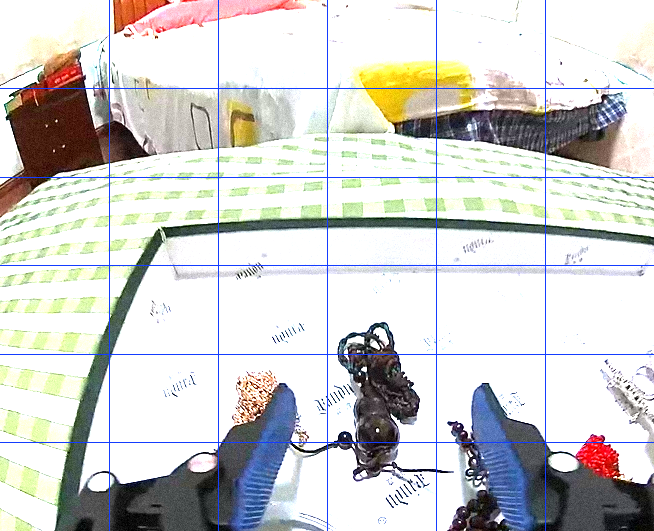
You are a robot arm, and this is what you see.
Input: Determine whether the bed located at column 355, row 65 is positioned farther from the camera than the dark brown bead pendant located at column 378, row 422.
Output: yes
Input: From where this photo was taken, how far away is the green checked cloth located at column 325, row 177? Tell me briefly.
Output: Maybe 285 mm.
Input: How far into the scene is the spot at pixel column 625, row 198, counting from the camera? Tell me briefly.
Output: The camera is 331 mm from the spot at pixel column 625, row 198.
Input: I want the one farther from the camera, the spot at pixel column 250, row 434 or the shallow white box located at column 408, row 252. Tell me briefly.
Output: That would be the shallow white box located at column 408, row 252.
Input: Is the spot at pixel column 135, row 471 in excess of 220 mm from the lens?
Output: no
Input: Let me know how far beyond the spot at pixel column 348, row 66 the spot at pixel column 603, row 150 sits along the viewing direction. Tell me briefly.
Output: Around 866 mm, I think.
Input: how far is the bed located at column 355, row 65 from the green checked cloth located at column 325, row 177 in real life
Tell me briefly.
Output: approx 174 mm
